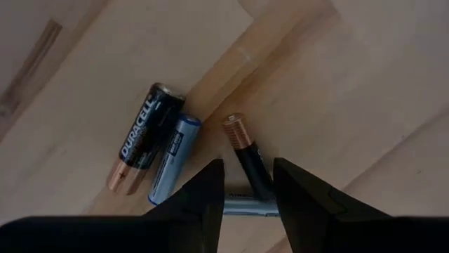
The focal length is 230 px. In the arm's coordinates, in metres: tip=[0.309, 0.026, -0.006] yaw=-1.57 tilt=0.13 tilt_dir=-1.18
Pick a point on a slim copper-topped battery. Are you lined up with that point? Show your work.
Slim copper-topped battery: pixel (245, 156)
Going straight down, the gripper lands at: (247, 168)
Gap right in the image ≈ -0.004 m
Gap up in the image ≈ 0.011 m
Image right, in the arm's axes = (cos(yaw), sin(yaw)) = (cos(-1.57), sin(-1.57)) = (0.001, -1.000)
Image up, in the arm's axes = (-sin(yaw), cos(yaw)) = (1.000, 0.001)
Move = gap right × image right + gap up × image up = -0.004 × (0.001, -1.000) + 0.011 × (1.000, 0.001) = (0.011, 0.004) m
New position = tip + move = (0.309, 0.026) + (0.011, 0.004) = (0.320, 0.030) m
Length of the move = √(0.011² + 0.004²) = 0.012 m
Lined up (within 0.02 m)? 0.012 < 0.02, so yes
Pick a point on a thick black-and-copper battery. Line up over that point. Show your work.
Thick black-and-copper battery: pixel (140, 137)
Going straight down, the gripper lands at: (247, 168)
Gap right in the image ≈ -0.044 m
Gap up in the image ≈ 0.022 m
Image right, in the arm's axes = (cos(yaw), sin(yaw)) = (cos(-1.57), sin(-1.57)) = (0.001, -1.000)
Image up, in the arm's axes = (-sin(yaw), cos(yaw)) = (1.000, 0.001)
Move = gap right × image right + gap up × image up = -0.044 × (0.001, -1.000) + 0.022 × (1.000, 0.001) = (0.022, 0.044) m
New position = tip + move = (0.309, 0.026) + (0.022, 0.044) = (0.331, 0.070) m
Length of the move = √(0.022² + 0.044²) = 0.049 m
Lined up already (within 0.02 m)? 0.049 ≥ 0.02, so no
